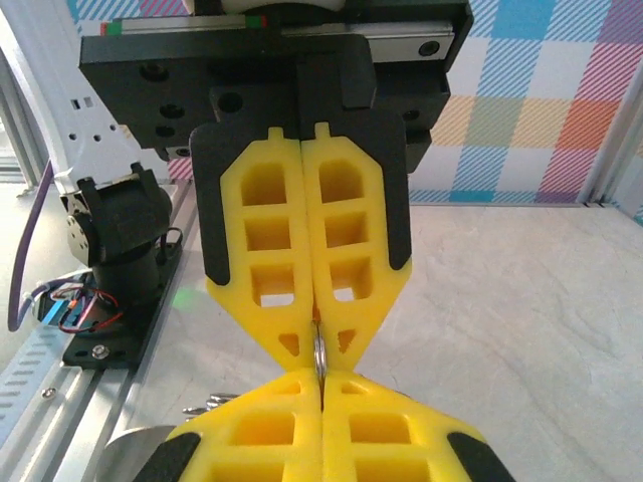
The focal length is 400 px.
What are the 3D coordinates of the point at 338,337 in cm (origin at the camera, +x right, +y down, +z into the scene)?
(0.5, 2.4, 9.9)

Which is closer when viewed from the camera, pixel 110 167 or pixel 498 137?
pixel 110 167

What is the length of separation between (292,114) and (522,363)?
1.285ft

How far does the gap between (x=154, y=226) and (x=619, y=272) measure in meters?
0.587

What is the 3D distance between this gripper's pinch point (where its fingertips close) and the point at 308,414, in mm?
24

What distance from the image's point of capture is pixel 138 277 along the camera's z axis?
40.4 centimetres

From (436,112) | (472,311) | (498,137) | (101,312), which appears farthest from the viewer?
(498,137)

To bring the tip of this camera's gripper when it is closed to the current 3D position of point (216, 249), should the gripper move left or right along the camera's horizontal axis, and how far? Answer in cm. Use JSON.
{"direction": "left", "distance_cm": 2.5}

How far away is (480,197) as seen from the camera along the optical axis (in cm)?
76.7

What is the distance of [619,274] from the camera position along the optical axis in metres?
0.523

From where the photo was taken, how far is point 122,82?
0.315 feet

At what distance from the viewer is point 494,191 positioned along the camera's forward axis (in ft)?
2.499

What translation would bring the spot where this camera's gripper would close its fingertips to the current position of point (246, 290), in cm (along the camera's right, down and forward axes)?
(-1.8, -2.4, 0.0)

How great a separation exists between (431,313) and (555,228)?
321 millimetres

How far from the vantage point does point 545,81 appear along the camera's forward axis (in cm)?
65.1

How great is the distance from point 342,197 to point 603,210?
2.489 ft

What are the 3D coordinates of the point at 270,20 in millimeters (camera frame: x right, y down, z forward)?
(-12, -60, 106)

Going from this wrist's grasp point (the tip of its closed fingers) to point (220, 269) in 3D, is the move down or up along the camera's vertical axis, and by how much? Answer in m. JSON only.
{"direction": "up", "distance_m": 0.029}

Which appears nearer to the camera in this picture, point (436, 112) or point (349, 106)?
point (349, 106)

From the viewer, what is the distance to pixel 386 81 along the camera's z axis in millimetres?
123

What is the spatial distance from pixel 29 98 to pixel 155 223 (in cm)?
14.0

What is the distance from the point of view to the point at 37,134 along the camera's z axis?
62.1 cm

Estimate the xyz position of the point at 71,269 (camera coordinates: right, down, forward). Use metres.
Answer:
(-0.303, 0.034, 0.485)

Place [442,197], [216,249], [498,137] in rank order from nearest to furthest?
[216,249], [498,137], [442,197]

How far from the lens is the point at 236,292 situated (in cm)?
9.3

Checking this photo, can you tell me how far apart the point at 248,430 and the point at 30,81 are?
1.167ft

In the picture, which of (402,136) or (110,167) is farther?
(110,167)
